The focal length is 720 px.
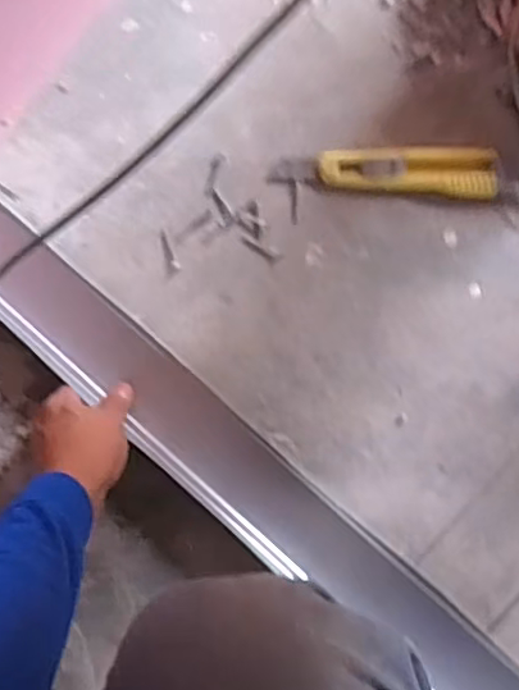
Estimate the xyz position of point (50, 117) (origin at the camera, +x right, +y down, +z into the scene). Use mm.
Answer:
(-183, -198, 641)

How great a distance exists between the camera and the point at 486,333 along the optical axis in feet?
2.01

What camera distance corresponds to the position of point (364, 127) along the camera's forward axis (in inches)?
24.74

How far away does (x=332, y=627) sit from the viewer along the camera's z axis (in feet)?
1.08

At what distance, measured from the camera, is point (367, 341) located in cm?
61.4

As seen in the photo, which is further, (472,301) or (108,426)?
(472,301)

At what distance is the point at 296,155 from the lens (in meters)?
0.63

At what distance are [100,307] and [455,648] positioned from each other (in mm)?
403

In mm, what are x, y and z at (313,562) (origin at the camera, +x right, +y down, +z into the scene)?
(46, 185, 598)

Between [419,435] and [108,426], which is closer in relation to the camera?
[108,426]

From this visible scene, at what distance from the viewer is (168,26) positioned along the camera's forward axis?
64.9cm

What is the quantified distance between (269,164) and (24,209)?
21.5 cm

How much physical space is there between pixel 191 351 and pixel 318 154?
0.639 feet

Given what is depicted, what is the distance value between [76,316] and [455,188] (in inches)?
12.89

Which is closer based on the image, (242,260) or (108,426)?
(108,426)

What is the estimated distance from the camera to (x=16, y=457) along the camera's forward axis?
2.032 ft

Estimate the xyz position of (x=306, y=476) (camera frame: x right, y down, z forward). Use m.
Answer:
(0.040, 0.112, 0.605)

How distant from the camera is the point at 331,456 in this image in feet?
1.99

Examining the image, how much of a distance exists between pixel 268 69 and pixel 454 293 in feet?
0.80

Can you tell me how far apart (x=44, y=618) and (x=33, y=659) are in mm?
26

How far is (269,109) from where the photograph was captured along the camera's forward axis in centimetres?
63.1
